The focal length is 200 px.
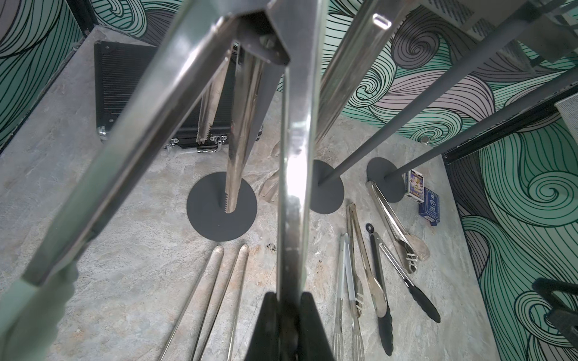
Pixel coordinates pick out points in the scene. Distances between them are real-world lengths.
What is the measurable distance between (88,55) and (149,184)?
1.042 ft

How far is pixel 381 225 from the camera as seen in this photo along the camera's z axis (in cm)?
55.5

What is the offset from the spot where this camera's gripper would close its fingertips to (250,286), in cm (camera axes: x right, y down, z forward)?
(-6.7, 13.3, 29.0)

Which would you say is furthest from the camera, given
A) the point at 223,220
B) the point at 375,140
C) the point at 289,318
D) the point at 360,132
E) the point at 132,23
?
the point at 360,132

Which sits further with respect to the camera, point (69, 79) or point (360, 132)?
point (360, 132)

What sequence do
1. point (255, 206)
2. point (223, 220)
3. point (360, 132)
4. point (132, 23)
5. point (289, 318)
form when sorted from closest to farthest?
point (289, 318), point (223, 220), point (255, 206), point (132, 23), point (360, 132)

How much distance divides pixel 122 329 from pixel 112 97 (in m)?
0.374

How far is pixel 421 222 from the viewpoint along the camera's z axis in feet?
1.986

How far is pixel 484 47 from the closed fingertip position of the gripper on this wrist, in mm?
311

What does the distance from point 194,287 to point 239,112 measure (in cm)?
32.5

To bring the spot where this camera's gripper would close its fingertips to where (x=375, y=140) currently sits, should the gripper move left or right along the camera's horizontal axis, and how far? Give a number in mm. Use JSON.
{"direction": "right", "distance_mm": 157}

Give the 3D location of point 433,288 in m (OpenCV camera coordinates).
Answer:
(0.391, 0.259, 0.532)

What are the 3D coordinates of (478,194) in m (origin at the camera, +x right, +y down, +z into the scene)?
(0.670, 0.033, 0.699)

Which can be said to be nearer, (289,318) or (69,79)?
(289,318)

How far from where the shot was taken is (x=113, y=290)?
0.321m

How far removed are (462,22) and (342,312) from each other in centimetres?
51.7

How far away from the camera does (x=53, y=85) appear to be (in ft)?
1.316

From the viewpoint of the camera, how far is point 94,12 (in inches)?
18.95

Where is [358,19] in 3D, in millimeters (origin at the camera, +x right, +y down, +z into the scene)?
(40, -83, 109)

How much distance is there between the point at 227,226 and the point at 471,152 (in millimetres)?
890

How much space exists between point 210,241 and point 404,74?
0.646m

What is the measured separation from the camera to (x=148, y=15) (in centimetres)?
48.3

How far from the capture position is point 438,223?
627 millimetres

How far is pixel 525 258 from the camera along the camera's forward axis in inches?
22.44

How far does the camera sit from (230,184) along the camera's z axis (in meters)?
0.210

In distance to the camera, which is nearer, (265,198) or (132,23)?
(265,198)

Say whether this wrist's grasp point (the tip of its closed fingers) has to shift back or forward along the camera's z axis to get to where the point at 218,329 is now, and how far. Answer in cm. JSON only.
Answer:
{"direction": "forward", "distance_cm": 25.0}
